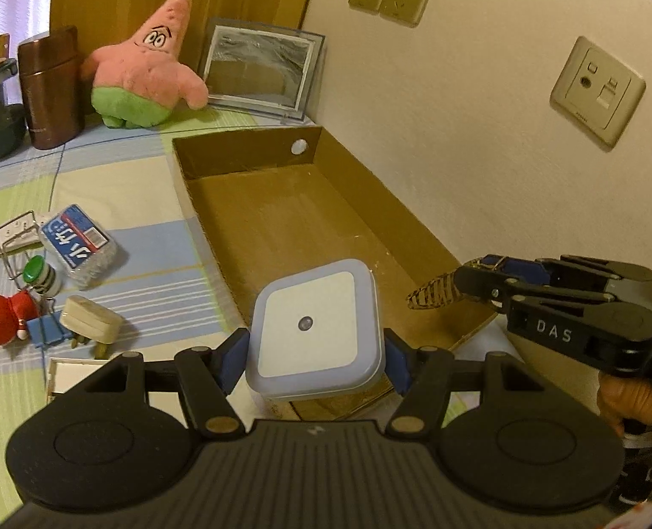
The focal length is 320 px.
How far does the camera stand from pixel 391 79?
1.305ft

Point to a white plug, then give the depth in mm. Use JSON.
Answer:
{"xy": [91, 323], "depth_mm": 185}

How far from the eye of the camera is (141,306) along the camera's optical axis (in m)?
0.246

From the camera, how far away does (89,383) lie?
0.065 metres

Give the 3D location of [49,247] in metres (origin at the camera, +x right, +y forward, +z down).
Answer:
(-0.265, 0.218, -0.015)

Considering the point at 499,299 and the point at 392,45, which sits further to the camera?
the point at 392,45

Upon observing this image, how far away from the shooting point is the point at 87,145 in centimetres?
36.6

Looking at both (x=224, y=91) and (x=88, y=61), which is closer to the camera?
(x=88, y=61)

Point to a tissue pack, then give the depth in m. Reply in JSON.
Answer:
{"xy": [76, 242], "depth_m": 0.227}

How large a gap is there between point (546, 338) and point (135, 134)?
55.6cm

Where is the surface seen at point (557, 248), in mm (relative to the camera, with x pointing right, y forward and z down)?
(245, 269, -15)

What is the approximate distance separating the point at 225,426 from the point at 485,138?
0.371 metres

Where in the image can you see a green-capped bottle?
(40, 274)

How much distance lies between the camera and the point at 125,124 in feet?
1.358

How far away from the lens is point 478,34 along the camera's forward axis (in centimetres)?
26.5

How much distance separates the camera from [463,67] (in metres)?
0.300

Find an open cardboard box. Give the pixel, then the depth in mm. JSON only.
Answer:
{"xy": [282, 217], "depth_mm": 366}

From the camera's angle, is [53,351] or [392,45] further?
[392,45]

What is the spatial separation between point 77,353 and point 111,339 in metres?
0.046

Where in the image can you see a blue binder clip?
[46, 331]

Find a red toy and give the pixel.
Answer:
(4, 323)

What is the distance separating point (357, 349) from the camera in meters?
0.118

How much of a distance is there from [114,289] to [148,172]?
0.190 metres
